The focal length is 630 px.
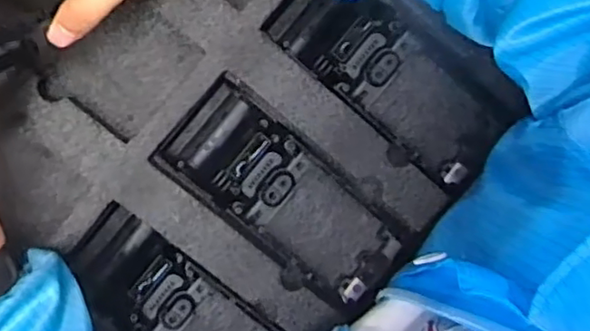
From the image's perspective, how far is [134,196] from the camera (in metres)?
0.43

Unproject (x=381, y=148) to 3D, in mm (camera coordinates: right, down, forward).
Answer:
(61, -12, 444)

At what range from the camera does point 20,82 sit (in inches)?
16.02

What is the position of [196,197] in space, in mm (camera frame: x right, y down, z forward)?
(-70, 23, 452)

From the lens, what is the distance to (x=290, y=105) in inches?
16.96

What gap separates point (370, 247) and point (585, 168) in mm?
197

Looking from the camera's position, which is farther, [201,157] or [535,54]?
[201,157]

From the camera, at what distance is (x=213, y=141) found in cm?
49.0

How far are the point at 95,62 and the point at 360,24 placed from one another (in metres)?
0.19

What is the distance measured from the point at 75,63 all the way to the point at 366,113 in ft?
0.66

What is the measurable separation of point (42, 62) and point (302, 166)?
0.626 feet

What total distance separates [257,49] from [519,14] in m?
0.17

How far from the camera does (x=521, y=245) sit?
0.32 meters

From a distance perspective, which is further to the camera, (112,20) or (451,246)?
(112,20)

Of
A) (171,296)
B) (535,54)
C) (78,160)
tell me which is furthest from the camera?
(171,296)

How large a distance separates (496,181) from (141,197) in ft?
0.76

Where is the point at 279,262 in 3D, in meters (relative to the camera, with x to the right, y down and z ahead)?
(-0.012, 0.071, 0.461)

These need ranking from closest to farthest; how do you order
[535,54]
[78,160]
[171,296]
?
[535,54], [78,160], [171,296]

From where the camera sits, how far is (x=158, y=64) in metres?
0.44

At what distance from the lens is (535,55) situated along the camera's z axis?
0.35m

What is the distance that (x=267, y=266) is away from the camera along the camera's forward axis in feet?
1.46

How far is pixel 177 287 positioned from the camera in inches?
18.24
